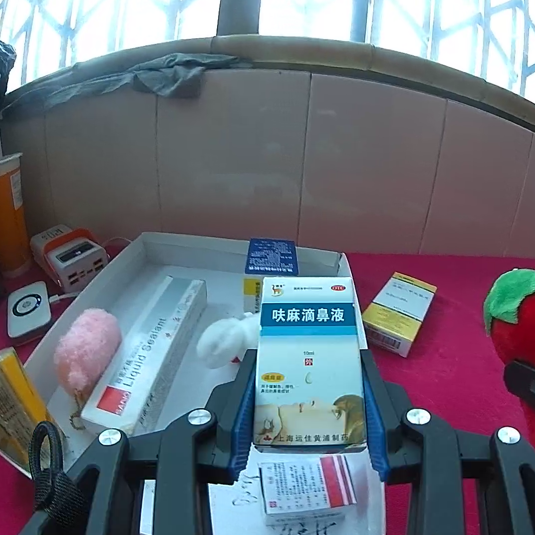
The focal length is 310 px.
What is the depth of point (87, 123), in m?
0.302
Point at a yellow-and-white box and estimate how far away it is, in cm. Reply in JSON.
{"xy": [399, 314], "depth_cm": 29.5}
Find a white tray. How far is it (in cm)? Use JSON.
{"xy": [132, 261], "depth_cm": 32.1}
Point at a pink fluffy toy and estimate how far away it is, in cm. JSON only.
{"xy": [87, 349], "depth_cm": 16.3}
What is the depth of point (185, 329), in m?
0.243
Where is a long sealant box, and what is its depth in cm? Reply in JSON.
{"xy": [152, 356], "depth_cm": 19.9}
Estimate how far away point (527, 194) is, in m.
0.446
